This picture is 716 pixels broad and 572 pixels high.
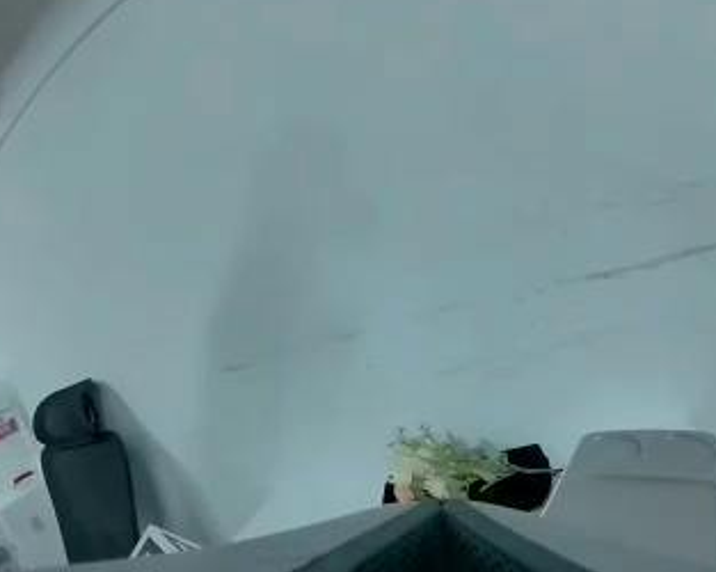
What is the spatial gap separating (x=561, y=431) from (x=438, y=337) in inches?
11.35

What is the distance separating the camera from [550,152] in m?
0.50

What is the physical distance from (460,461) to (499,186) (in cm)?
46.6

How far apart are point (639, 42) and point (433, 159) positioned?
0.44m

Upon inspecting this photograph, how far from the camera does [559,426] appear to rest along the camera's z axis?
1.672 ft

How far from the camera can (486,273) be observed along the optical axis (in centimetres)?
54.4

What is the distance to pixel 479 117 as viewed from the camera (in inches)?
20.93

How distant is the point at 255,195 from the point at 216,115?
0.21 m

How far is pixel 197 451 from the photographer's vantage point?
79.5cm

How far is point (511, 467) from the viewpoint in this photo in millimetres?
480

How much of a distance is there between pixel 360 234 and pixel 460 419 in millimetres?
379

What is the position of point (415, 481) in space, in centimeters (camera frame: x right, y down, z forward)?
(8.1, 31.3, 49.3)

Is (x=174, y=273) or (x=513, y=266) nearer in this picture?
(x=513, y=266)

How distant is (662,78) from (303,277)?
744 mm

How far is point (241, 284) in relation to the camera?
0.70m

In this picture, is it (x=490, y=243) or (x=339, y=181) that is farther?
(x=339, y=181)

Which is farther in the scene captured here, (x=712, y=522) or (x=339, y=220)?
(x=339, y=220)

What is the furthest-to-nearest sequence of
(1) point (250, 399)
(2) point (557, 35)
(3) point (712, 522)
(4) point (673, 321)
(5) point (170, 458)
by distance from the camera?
(5) point (170, 458) > (1) point (250, 399) > (2) point (557, 35) > (4) point (673, 321) > (3) point (712, 522)

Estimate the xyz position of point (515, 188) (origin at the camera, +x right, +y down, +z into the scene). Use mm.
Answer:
(250, -166, 519)

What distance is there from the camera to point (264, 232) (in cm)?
67.6

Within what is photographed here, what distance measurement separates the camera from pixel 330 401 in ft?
2.15

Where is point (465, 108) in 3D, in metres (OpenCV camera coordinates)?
(0.168, -0.304, 0.538)

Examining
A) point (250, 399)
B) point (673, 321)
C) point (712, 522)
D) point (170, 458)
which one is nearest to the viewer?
point (712, 522)
